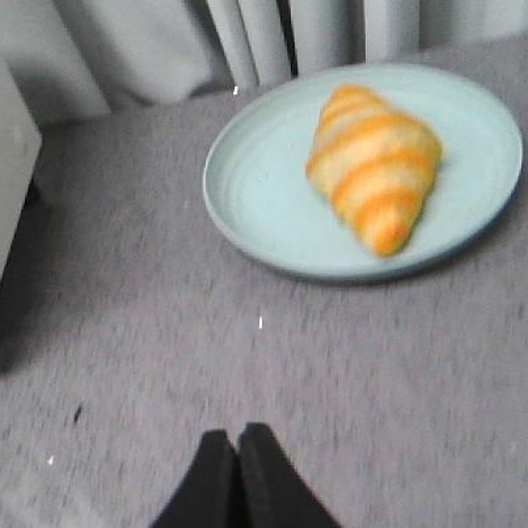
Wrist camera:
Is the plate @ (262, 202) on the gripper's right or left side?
right

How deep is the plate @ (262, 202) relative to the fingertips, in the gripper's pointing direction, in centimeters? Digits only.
33.1

